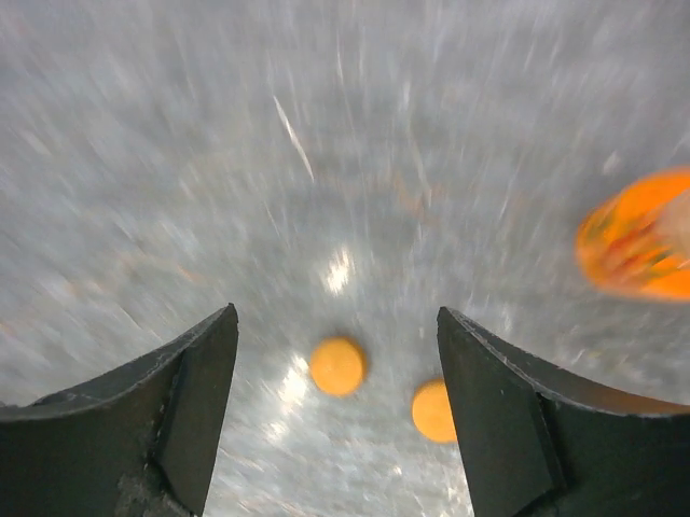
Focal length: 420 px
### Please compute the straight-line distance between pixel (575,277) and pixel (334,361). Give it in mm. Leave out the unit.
167

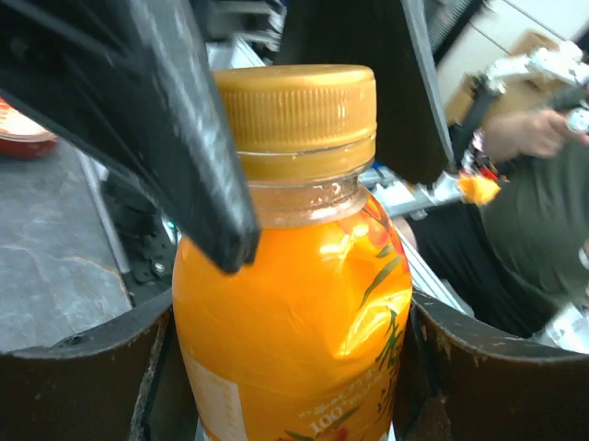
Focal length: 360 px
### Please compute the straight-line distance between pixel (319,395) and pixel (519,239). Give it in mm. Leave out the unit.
980

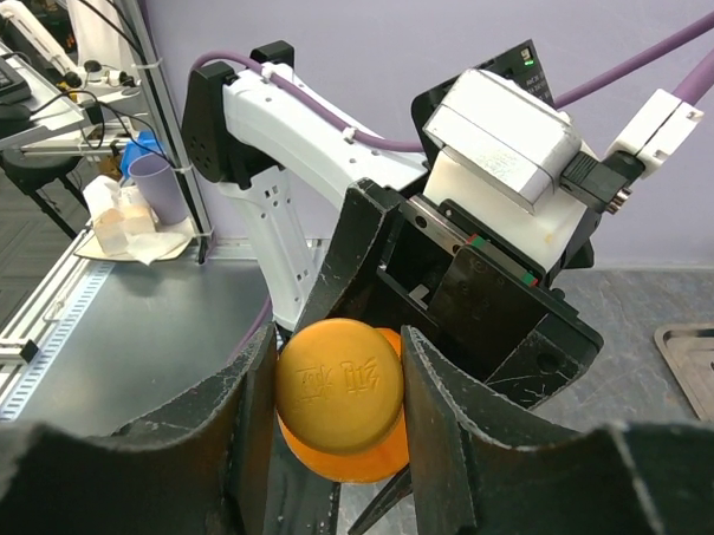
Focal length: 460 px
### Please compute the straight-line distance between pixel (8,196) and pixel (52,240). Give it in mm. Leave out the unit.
616

